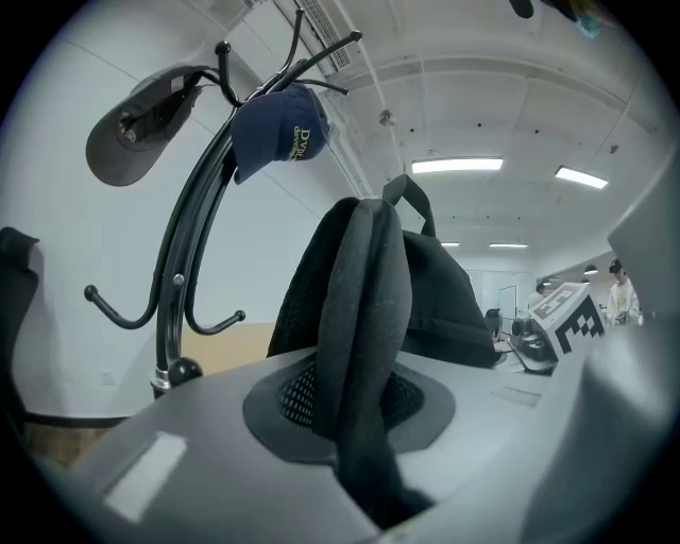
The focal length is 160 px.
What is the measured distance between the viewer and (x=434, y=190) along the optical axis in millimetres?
3105

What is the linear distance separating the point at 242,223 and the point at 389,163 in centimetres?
273.6

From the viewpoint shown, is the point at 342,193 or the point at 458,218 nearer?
the point at 342,193

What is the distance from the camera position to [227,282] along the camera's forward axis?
1070 mm

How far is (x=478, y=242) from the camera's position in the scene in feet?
14.959

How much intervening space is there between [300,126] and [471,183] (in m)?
3.968

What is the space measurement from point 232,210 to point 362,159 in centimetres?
202.4

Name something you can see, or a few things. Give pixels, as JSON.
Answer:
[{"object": "rack", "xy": [187, 266]}]

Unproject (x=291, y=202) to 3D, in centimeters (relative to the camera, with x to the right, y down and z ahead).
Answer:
(-54.1, -73.0, 163.9)

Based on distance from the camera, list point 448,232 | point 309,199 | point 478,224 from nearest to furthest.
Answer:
1. point 309,199
2. point 478,224
3. point 448,232

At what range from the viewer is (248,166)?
0.181 m

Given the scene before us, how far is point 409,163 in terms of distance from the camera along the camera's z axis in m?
2.492

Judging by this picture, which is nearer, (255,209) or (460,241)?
(255,209)

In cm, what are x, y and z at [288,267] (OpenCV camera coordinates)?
(-55.9, -1.8, 165.4)

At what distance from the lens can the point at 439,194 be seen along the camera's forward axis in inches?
126.06

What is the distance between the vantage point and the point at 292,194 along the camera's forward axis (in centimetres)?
164.3

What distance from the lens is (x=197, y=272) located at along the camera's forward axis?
15.6cm

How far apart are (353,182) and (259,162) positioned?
224.8cm
